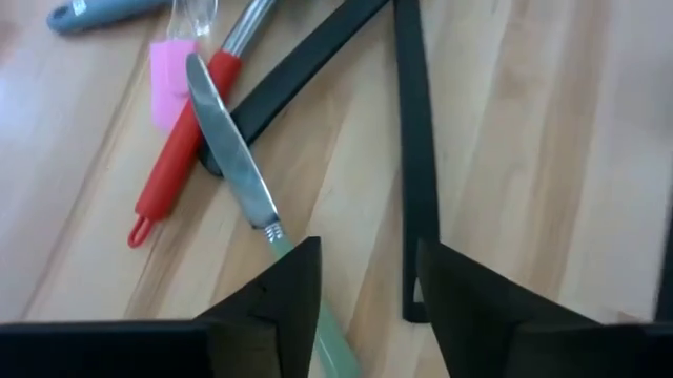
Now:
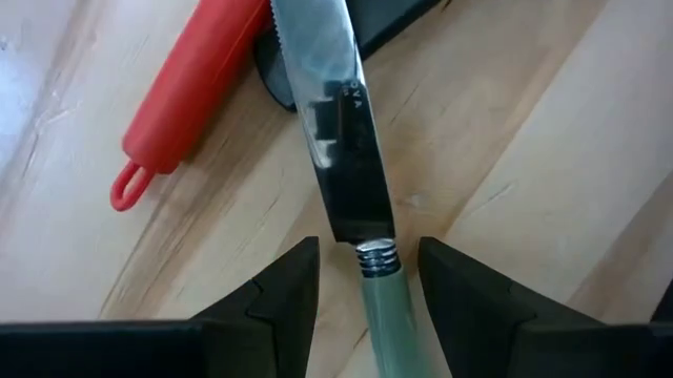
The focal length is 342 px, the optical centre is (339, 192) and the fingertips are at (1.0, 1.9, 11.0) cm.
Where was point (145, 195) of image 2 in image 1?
[146, 238]
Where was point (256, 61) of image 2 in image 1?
[198, 157]
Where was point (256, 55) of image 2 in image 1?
[198, 153]
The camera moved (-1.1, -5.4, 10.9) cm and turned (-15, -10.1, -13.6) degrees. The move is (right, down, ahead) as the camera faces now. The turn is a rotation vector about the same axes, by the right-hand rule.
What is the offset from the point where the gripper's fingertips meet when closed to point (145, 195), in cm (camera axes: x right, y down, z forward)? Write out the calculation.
In image 1: (146, 238)
Lens distortion: small
Without the rotation = (146, 238) rotated by (15, 10.1, 13.6) degrees = (222, 111)
Parallax in y = 111 - 195 = -84 px
Pixels from centre = 111 - 192 = -81 px
Depth = (focal length * move down - pixels from centre * move ahead) / parallax = (342 * (-5.4) - (-81) * 10.9) / (-84) = (-1846.8 - (-882.9)) / (-84) = -963.9 / (-84) = 11.5 cm
Right of the camera = (x - centre x) * depth / focal length = (145 - 339) * 11.5 / 342 = -6.5 cm
Down from the camera = (y - centre y) * depth / focal length = (195 - 192) * 11.5 / 342 = 0.1 cm
From the fingertips = (right, down, depth) - fingertips = (-6.5, 0.1, 11.5) - (1.0, 1.9, 11.0) = (-7.5, -1.8, 0.5) cm
Between the fingers? no
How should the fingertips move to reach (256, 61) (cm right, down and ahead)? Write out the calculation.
In image 1: (198, 157)
Lens distortion: small, but the point shifts too little to triangulate reliably
Estimated depth ≈ 10.1 cm
Right of the camera = (x - centre x) * depth / focal length = (256 - 339) * 10.1 / 342 = -2.5 cm
Down from the camera = (y - centre y) * depth / focal length = (61 - 192) * 10.1 / 342 = -3.9 cm
From the fingertips = (right, down, depth) - fingertips = (-2.5, -3.9, 10.1) - (1.0, 1.9, 11.0) = (-3.5, -5.8, -0.9) cm
Between the fingers? no
